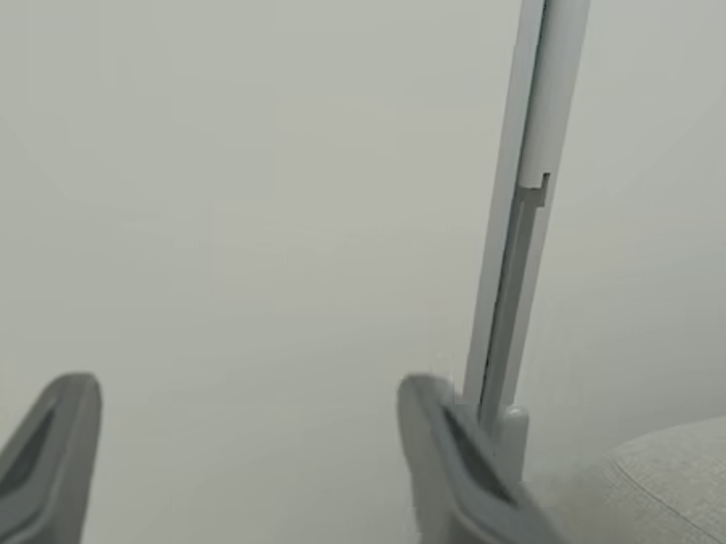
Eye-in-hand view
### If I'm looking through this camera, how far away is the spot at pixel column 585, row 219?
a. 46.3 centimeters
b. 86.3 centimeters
b

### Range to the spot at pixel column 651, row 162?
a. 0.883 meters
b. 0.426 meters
a

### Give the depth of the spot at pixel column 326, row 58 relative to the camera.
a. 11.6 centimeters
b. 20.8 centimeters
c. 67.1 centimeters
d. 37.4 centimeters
c

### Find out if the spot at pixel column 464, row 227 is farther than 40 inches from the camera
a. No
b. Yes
a

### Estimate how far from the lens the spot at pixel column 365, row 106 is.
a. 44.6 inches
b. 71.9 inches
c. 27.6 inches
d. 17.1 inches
c

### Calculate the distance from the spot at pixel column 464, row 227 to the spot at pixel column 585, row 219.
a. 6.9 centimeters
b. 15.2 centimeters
b

